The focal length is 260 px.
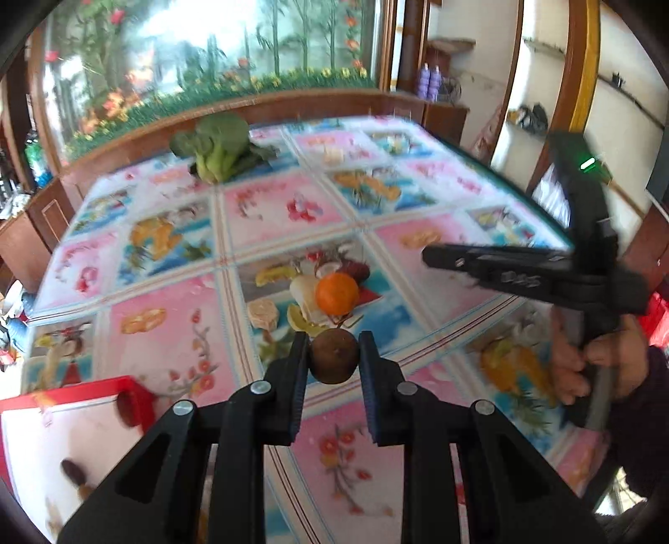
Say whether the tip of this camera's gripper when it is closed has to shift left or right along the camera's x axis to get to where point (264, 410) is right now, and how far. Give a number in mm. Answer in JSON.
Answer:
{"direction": "left", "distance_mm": 20}

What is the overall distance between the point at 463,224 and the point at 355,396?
248mm

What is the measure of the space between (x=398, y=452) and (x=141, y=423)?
0.536 ft

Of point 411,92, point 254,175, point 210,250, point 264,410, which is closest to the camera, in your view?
point 264,410

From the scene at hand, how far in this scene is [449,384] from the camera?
16.0 centimetres

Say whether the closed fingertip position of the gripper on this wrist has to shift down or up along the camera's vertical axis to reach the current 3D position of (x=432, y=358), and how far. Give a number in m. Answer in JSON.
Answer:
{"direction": "down", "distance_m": 0.027}

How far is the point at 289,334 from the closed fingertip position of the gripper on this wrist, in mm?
64

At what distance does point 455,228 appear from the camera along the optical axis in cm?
28.2

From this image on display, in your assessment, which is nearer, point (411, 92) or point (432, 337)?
point (432, 337)

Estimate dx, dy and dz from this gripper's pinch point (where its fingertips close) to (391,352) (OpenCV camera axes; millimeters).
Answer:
(45, 21, 48)

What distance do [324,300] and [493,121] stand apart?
147.0cm

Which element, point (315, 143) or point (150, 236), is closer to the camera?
point (150, 236)

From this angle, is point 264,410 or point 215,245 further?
point 215,245

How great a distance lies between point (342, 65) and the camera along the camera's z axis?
1.014 m

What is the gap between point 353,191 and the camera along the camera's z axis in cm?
32.2

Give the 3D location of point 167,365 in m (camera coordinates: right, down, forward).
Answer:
(-0.125, 0.068, 0.159)

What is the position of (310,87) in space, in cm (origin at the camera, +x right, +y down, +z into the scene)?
(-10.2, -93.5, 102.4)

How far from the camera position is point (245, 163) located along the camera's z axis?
1.105 ft

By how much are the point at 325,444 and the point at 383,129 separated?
0.574m

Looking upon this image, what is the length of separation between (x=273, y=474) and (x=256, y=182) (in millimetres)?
335

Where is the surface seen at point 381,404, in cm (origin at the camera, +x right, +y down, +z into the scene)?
(1.5, 3.8, 7.0)

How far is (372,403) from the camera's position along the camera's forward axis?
0.235 feet

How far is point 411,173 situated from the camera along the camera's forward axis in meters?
0.373

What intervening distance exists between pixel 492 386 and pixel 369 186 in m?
0.280

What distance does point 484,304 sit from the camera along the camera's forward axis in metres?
0.209

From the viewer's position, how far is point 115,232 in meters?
0.262

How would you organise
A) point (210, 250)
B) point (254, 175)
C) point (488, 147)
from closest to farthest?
point (210, 250) → point (254, 175) → point (488, 147)
